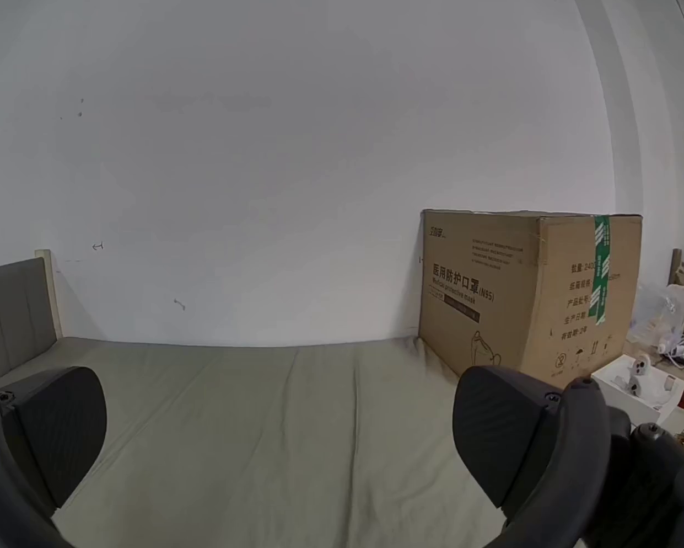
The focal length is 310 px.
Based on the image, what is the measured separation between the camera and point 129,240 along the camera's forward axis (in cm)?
96.4

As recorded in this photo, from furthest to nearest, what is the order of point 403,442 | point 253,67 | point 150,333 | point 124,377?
point 150,333
point 253,67
point 124,377
point 403,442

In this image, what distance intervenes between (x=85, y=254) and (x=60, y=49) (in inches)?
36.82

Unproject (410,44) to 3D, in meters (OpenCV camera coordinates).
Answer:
(0.324, -0.887, 1.019)

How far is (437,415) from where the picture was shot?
0.742 meters

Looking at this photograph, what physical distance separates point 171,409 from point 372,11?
5.064ft

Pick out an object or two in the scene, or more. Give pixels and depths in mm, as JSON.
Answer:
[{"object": "cardboard box", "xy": [532, 292], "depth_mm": 637}]

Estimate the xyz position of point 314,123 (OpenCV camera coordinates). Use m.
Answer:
(-0.082, -0.529, 1.021)

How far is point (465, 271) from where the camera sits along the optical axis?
36.15 inches

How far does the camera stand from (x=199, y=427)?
2.116 ft

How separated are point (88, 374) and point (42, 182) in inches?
54.76

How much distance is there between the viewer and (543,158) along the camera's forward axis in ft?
4.074

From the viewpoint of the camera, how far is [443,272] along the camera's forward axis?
1050mm

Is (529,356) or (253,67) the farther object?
(253,67)

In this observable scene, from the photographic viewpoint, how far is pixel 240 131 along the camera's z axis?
3.188 ft

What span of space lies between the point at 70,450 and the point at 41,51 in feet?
5.510

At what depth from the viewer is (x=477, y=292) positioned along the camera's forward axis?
85.7 centimetres

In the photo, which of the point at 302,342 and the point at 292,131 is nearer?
the point at 292,131
